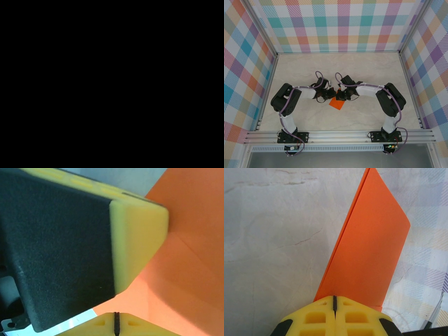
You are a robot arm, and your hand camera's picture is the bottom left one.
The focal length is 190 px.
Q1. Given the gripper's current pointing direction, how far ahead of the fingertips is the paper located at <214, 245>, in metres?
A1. ~0.008 metres

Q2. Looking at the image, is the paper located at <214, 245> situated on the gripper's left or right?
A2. right

